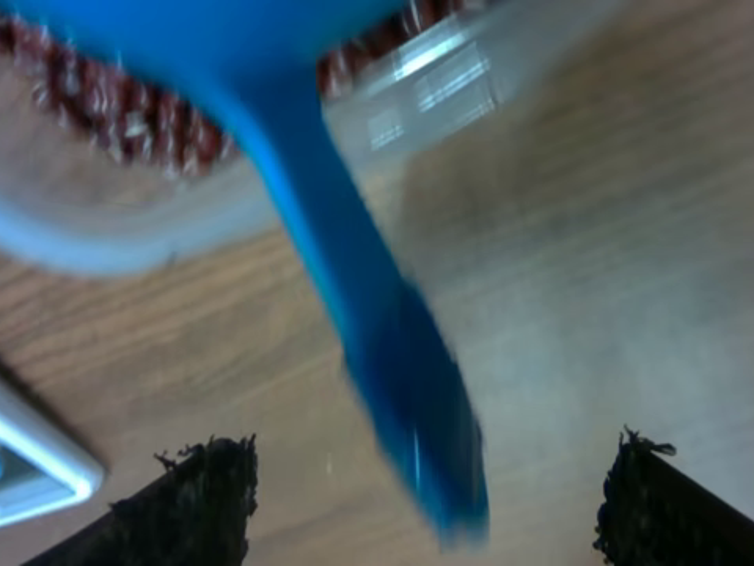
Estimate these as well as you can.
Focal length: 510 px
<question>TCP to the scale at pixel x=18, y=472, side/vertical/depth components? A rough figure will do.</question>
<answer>left: 20 centimeters, down: 11 centimeters, forward: 11 centimeters</answer>
